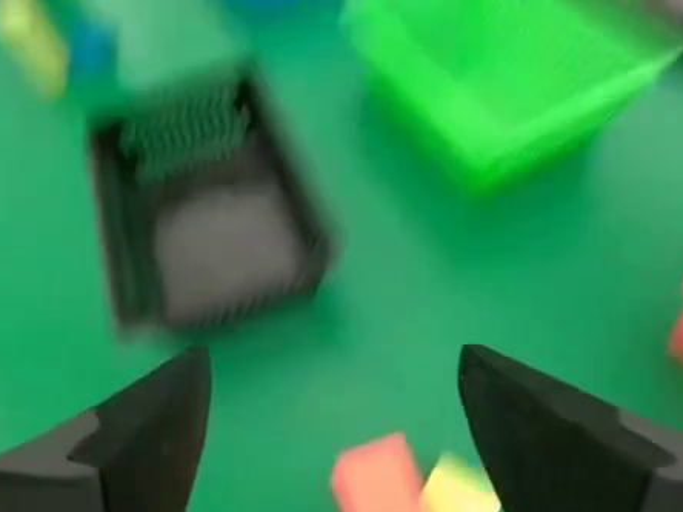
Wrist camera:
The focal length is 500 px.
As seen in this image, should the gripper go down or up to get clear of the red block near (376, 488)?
up
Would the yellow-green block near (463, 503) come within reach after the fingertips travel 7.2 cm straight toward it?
nope
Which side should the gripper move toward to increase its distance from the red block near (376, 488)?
left
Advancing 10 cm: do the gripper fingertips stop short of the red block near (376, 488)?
nope
